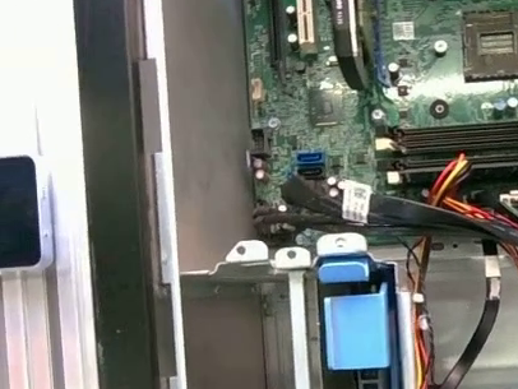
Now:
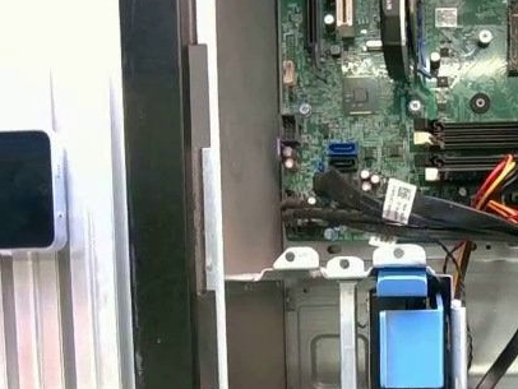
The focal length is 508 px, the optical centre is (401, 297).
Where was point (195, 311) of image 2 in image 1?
[152, 303]
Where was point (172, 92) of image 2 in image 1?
[124, 103]
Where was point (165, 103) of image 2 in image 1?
[118, 113]
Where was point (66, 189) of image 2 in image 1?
[52, 210]
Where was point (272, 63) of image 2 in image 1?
[241, 82]
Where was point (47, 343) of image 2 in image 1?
[37, 358]
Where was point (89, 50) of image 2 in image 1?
[71, 78]
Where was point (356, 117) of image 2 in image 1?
[323, 128]
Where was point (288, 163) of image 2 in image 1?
[259, 175]
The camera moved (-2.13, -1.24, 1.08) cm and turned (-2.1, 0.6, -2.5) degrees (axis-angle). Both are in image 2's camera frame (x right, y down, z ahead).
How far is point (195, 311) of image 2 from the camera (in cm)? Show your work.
Same point in image 1: (152, 303)
Lens distortion: small
Corrected for the turn = (152, 303) rotated by (2.1, -0.6, 2.5) degrees = (146, 273)
Parallax in x = 146 - 195 = -49 px
Pixels from centre = 146 - 401 = -255 px
Depth = (focal length * move right - pixels from centre * move ahead) / parallax = (508 * (-2.13) - (-255) * 1.08) / (-49) = (-1082.04 - (-275.4)) / (-49) = -806.64 / (-49) = 16.5 cm
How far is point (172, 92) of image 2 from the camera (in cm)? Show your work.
Same point in image 1: (124, 103)
Lens distortion: small
Corrected for the turn = (124, 103) rotated by (2.1, -0.6, 2.5) degrees = (122, 68)
Parallax in x = 122 - 172 = -50 px
Pixels from centre = 122 - 401 = -279 px
Depth = (focal length * move right - pixels from centre * move ahead) / parallax = (508 * (-2.13) - (-279) * 1.08) / (-50) = (-1082.04 - (-301.32)) / (-50) = -780.72 / (-50) = 15.6 cm
